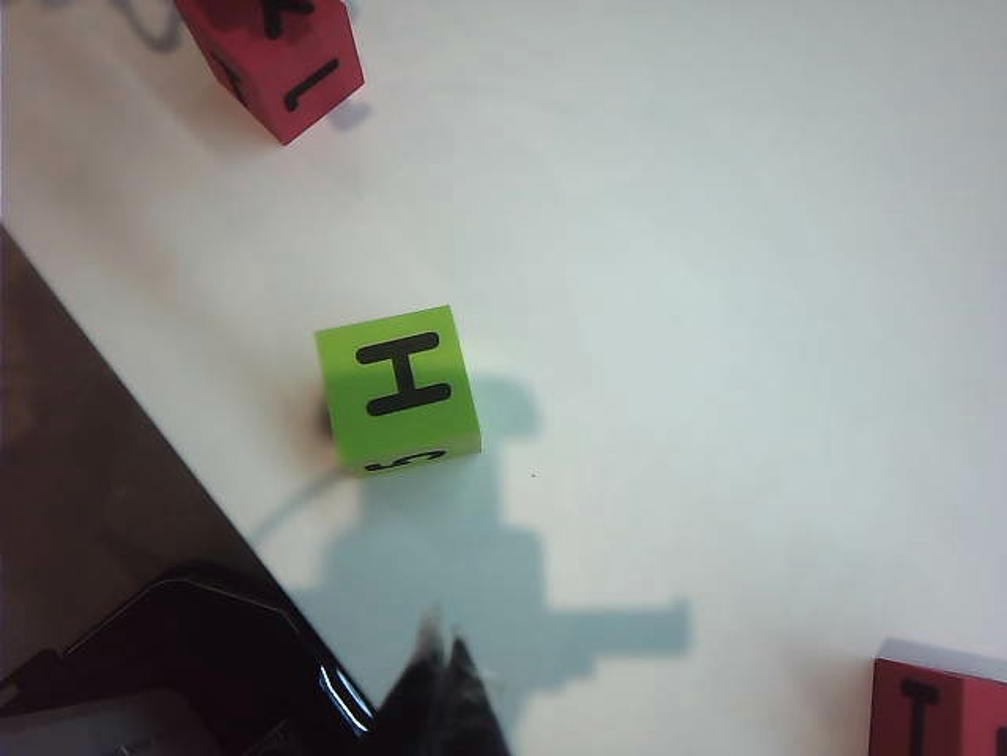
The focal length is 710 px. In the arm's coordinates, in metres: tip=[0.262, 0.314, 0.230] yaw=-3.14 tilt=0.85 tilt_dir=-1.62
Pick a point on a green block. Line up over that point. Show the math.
Green block: pixel (397, 378)
Where the gripper would land: (462, 617)
Error right in the picture ≈ -0.027 m
Error up in the picture ≈ 0.082 m
Picture right, in the arm's axes = (cos(yaw), sin(yaw)) = (cos(-3.14), sin(-3.14)) = (-1.000, -0.002)
Picture up, in the arm's axes = (-sin(yaw), cos(yaw)) = (0.002, -1.000)
Move = error right * picture right + error up * picture up = -0.027 * (-1.000, -0.002) + 0.082 * (0.002, -1.000) = (0.027, -0.082) m
New position = tip + move = (0.262, 0.314) + (0.027, -0.082) = (0.289, 0.232) m
Distance to move = sqrt(0.027^2 + (-0.082)^2) = 0.086 m
Lined up already (within 0.02 m)? 0.086 >= 0.02, so no
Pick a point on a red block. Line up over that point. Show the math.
Red block: pixel (291, 77)
Where the gripper would land: (462, 617)
Error right in the picture ≈ -0.082 m
Error up in the picture ≈ 0.215 m
Picture right, in the arm's axes = (cos(yaw), sin(yaw)) = (cos(-3.14), sin(-3.14)) = (-1.000, -0.002)
Picture up, in the arm's axes = (-sin(yaw), cos(yaw)) = (0.002, -1.000)
Move = error right * picture right + error up * picture up = -0.082 * (-1.000, -0.002) + 0.215 * (0.002, -1.000) = (0.082, -0.215) m
New position = tip + move = (0.262, 0.314) + (0.082, -0.215) = (0.344, 0.099) m
Distance to move = sqrt(0.082^2 + (-0.215)^2) = 0.230 m
Lined up already (within 0.02 m)? 0.230 >= 0.02, so no
